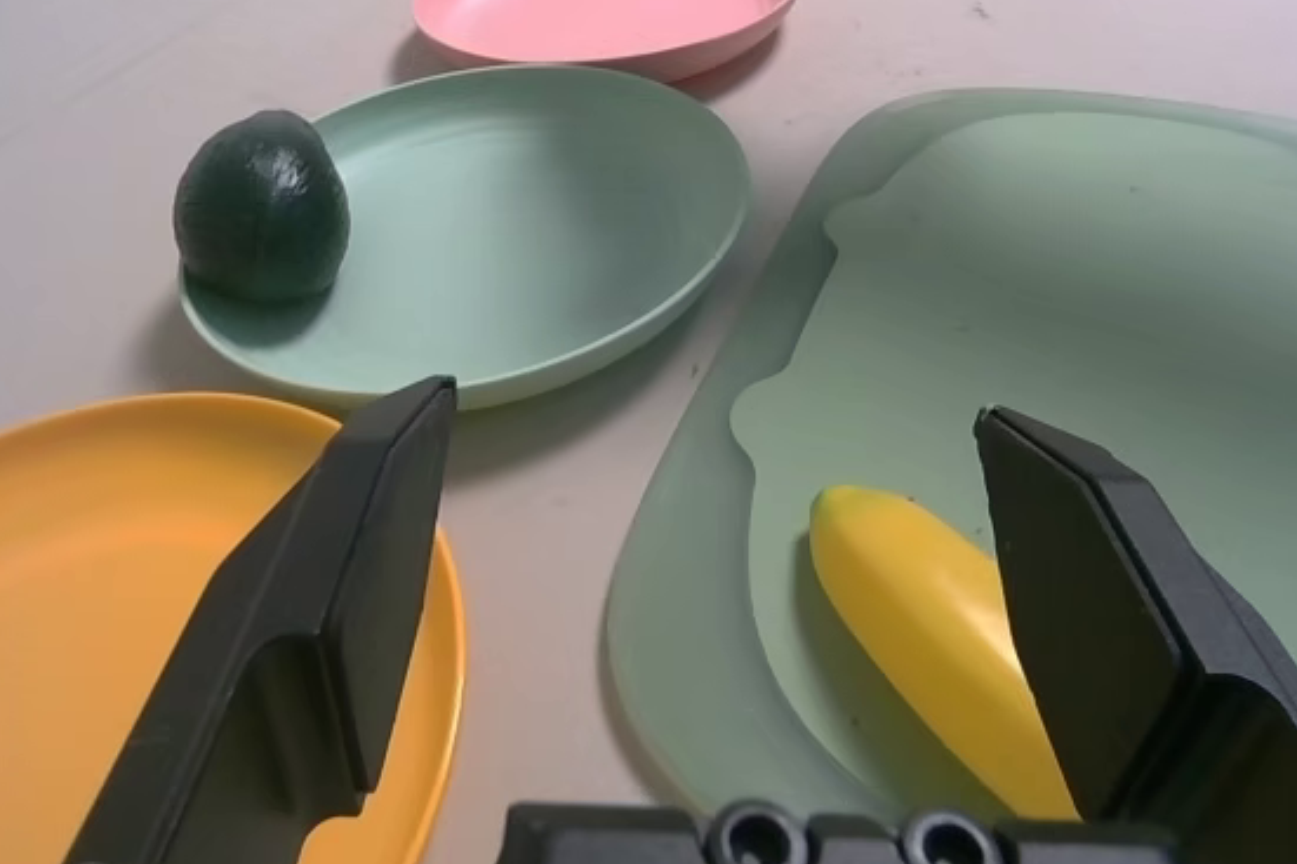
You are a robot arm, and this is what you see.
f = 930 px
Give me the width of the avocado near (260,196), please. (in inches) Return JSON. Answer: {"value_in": 2.1}
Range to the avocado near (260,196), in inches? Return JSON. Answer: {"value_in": 11.8}
